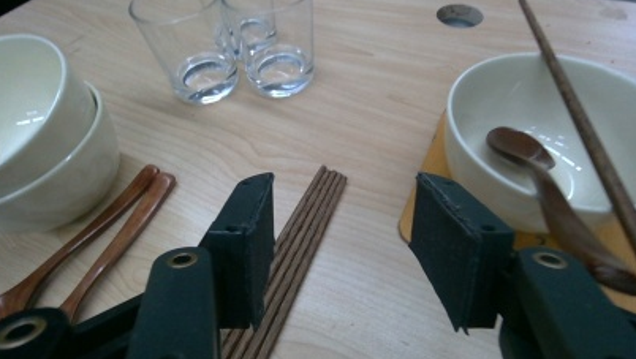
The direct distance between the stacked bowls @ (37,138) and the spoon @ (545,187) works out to 25.8 centimeters.
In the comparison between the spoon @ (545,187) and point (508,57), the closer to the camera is the spoon @ (545,187).
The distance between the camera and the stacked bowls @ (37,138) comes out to 18.3 centimeters.
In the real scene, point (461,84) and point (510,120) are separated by 6.3 centimeters, point to point.
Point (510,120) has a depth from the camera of 24.8 centimeters.
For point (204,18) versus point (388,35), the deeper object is point (388,35).
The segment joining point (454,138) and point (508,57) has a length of 8.3 centimeters.
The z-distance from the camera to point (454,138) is 18.8 centimeters.
